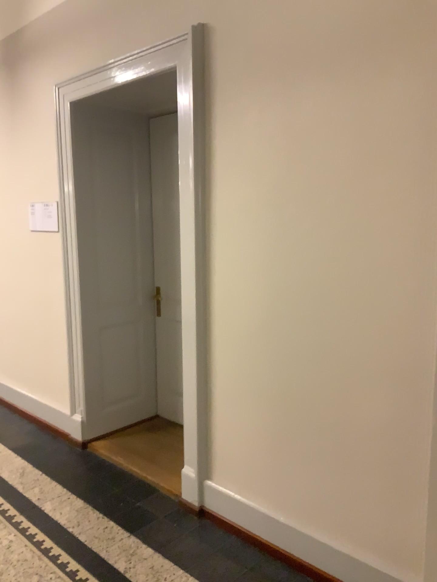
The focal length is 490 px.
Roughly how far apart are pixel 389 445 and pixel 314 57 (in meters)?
1.58

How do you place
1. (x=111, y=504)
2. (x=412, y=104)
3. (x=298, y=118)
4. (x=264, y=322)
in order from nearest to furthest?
1. (x=412, y=104)
2. (x=298, y=118)
3. (x=264, y=322)
4. (x=111, y=504)

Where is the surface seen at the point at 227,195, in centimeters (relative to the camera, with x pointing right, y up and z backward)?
(5, 43, -236)

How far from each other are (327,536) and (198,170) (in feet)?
5.87

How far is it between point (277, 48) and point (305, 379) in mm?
1445

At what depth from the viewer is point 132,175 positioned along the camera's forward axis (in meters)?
3.54

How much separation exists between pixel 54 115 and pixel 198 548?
9.18ft

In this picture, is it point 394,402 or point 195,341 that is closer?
point 394,402

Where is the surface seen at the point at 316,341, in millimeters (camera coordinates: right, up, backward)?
(424, -243, -2096)

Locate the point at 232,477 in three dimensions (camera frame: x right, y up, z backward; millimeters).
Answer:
(75, -994, -2512)

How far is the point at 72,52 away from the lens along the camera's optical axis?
10.4 ft

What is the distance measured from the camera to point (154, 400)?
3.87 metres

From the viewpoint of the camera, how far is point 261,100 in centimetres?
218

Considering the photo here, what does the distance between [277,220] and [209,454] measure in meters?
1.31

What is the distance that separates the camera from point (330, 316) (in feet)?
6.69

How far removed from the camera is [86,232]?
10.9 ft

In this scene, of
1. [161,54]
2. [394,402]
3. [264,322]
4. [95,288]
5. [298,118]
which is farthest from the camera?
[95,288]

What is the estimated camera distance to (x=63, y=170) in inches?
130

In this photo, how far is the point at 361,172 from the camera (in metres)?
1.88

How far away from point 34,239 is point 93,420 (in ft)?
4.85

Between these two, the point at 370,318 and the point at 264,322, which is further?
the point at 264,322

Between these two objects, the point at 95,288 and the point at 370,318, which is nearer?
the point at 370,318

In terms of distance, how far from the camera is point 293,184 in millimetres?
2104
